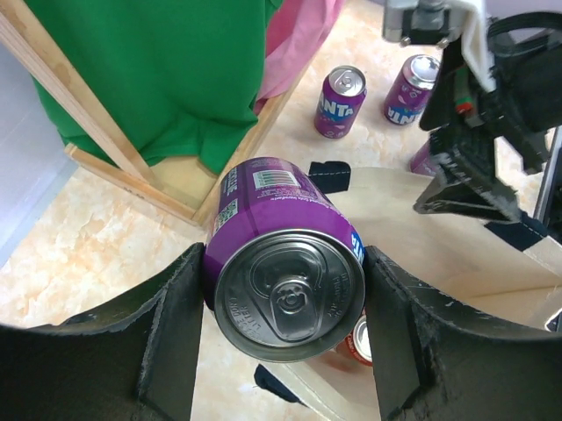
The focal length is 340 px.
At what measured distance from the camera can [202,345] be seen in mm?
474

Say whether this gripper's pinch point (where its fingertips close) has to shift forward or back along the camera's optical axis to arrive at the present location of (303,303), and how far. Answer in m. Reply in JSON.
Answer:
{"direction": "back", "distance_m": 0.029}

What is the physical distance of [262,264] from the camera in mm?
115

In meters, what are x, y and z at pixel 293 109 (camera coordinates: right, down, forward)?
(0.015, -0.179, 0.601)

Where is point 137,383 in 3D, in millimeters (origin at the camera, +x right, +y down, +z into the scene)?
(-32, 37, 72)

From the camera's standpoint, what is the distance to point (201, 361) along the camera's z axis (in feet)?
1.53

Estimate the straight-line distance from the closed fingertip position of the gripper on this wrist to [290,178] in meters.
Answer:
0.03

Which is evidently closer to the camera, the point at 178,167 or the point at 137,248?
the point at 137,248

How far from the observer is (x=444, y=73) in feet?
0.85

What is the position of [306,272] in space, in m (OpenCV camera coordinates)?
(0.007, 0.021, 0.118)

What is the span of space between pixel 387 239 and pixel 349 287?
30.6 cm

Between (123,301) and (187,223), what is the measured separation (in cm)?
45.2

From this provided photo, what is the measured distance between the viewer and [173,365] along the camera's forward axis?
0.310ft

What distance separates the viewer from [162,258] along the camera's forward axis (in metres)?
0.51

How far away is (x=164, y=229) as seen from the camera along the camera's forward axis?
1.709 feet

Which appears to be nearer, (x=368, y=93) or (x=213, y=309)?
(x=213, y=309)

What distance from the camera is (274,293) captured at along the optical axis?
117mm

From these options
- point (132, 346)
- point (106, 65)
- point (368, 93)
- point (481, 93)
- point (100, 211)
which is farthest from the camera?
point (368, 93)

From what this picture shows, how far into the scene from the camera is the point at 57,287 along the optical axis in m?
0.49

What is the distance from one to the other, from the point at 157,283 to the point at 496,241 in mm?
319

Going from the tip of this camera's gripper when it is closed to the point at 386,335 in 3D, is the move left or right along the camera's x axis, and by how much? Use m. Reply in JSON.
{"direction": "right", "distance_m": 0.030}

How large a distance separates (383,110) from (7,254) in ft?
2.10

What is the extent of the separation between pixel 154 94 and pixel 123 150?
0.09 metres

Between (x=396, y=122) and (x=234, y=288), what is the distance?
0.55m

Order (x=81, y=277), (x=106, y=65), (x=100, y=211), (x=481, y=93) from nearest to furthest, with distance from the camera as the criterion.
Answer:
(x=481, y=93)
(x=106, y=65)
(x=81, y=277)
(x=100, y=211)

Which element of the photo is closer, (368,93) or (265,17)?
(265,17)

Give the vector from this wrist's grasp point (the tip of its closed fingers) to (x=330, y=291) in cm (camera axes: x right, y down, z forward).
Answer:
(1.5, 1.0, -2.7)
